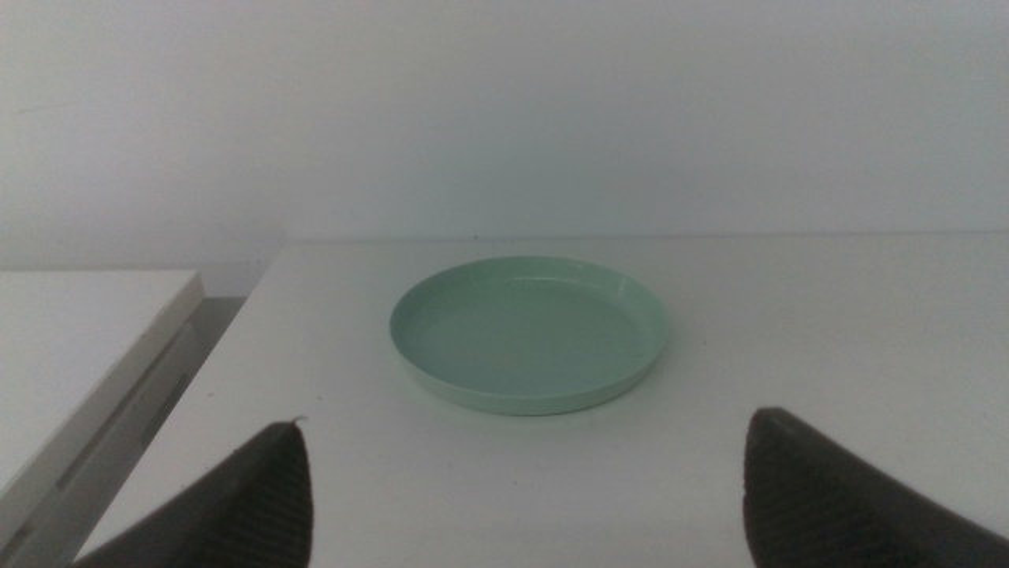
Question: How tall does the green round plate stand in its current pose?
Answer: Its top is 0.018 m up.

